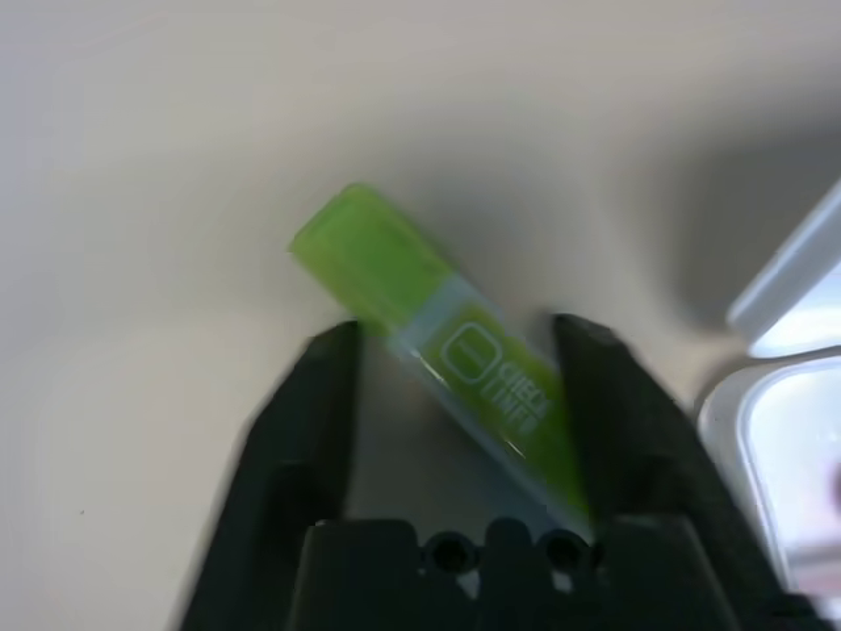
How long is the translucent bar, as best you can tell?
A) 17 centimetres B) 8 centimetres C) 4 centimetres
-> B
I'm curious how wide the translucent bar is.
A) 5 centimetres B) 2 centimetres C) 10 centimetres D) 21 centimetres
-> B
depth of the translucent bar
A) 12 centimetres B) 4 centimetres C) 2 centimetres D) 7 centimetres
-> A
